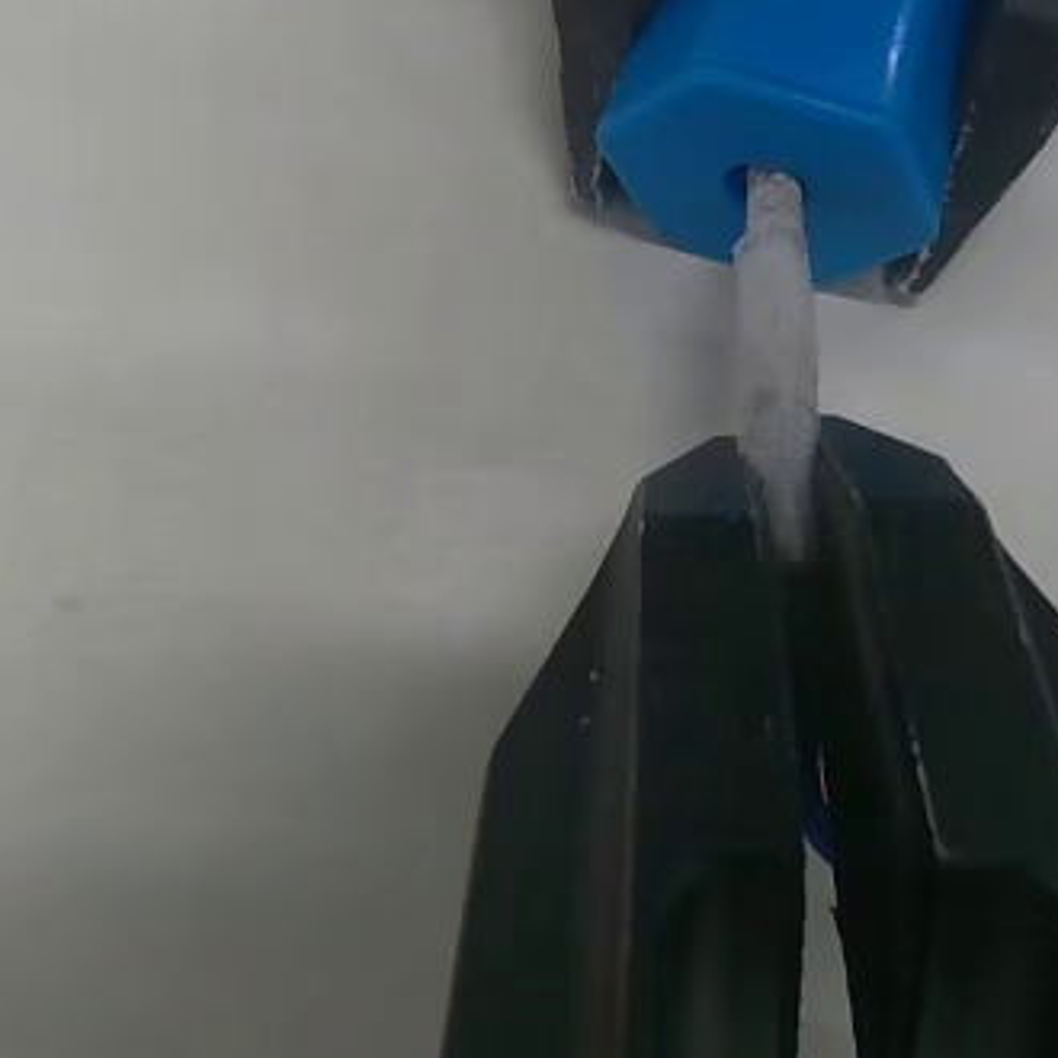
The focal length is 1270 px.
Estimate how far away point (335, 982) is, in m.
0.092
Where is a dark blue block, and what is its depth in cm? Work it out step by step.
Pixel: (796, 72)
Edge pixels: (648, 21), (956, 96)
Span in pixels = sqrt((956 - 648)^2 + (96 - 21)^2) = 317 px
Physical span: about 2.8 cm
Distance = focal length * physical span / span in pixels = 1270 * 2.8 / 317 = 11.2 cm
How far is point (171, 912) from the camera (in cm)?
9.4
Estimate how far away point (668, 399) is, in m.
0.117
